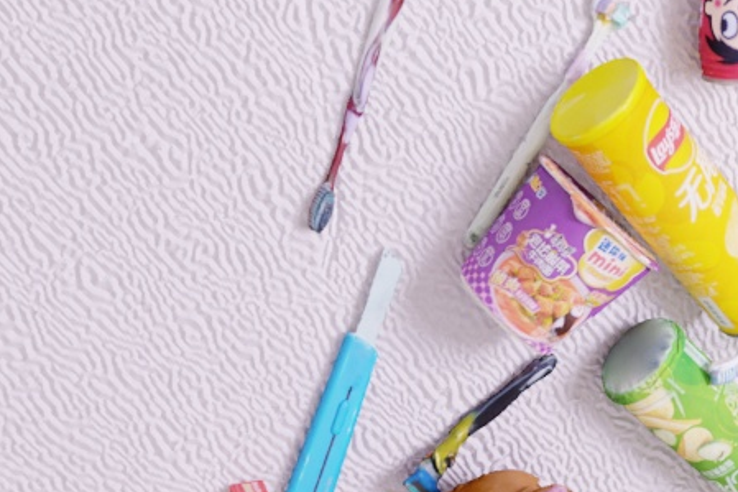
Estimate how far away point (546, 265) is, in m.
0.96
